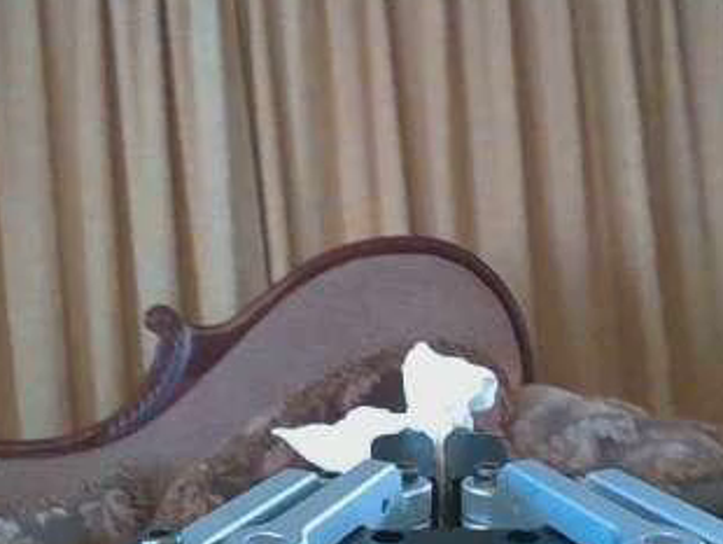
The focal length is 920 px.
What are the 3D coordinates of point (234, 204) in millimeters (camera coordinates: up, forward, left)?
(186, 2490, 343)

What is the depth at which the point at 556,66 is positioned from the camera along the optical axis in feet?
8.683

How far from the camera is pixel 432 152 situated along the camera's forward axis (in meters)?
2.616

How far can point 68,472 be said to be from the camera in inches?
75.38

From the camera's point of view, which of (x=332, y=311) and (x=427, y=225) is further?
(x=427, y=225)

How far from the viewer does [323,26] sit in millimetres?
2602

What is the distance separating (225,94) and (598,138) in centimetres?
109.4

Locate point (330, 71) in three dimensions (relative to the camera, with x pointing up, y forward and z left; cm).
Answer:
(57.9, 261.0, 8.9)

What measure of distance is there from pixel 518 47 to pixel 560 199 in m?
0.463

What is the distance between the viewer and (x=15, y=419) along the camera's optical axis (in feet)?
8.173

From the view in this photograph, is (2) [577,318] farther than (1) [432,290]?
Yes

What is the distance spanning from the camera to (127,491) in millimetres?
1815

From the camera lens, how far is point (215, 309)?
8.141 feet

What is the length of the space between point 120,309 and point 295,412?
0.939 metres

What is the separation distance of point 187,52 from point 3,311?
0.859 metres

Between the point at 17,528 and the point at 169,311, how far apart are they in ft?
1.745

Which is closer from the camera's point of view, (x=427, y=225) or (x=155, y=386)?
(x=155, y=386)

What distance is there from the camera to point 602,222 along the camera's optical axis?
2673mm

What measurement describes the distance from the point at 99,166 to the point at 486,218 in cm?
109.1

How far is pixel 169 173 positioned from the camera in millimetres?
2483

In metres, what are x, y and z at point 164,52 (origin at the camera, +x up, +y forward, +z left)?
(0.603, 2.496, 0.539)
